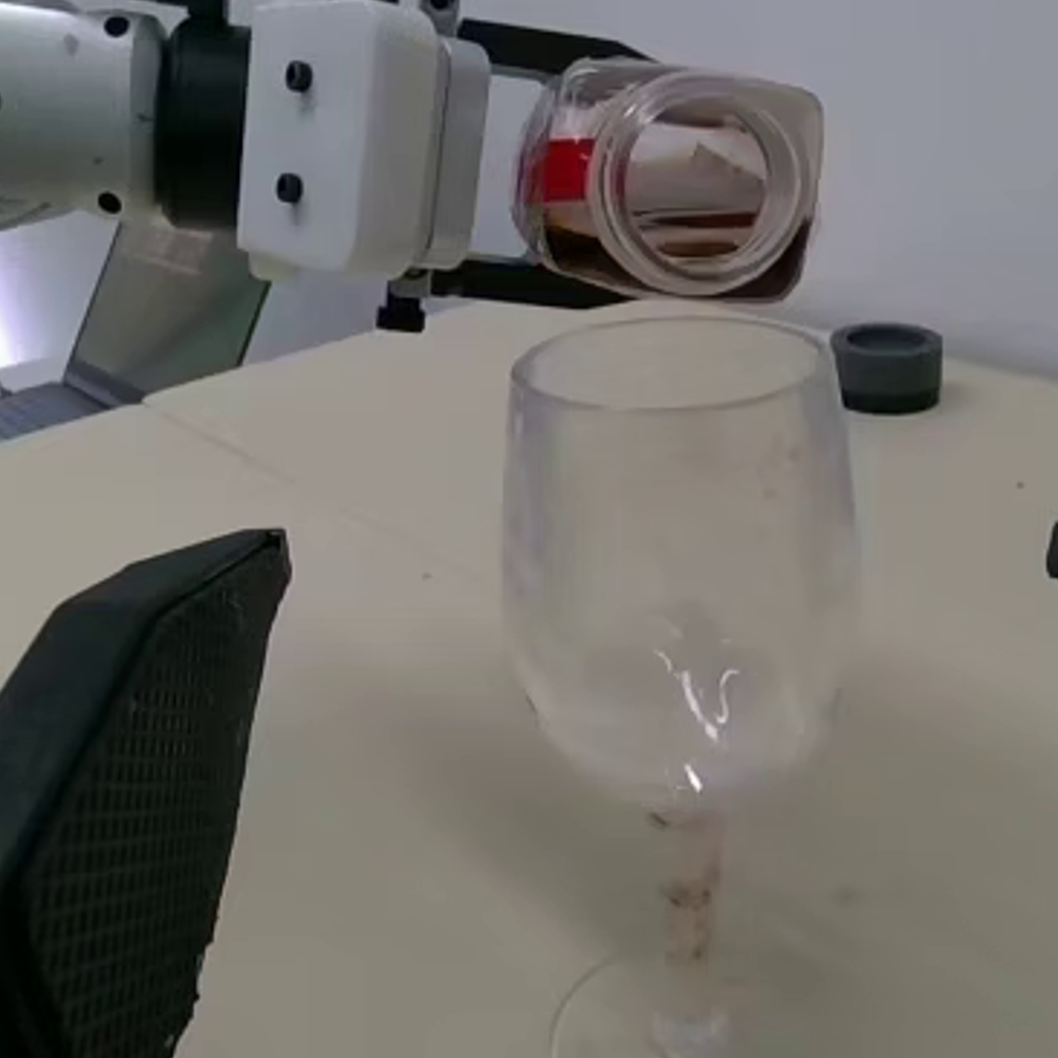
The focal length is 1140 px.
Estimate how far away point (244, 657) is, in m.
0.089
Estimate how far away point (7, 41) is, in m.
0.225
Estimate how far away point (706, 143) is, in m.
0.203
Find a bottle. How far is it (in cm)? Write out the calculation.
Location: (666, 180)
Edges: (518, 166), (817, 195)
Size in the image = √((817 - 518)² + (195 - 166)²) = 300 px
Real size ≈ 5.8 cm
Depth = focal length × real size / size in the image = 1140 × 5.8 / 300 = 22.0 cm
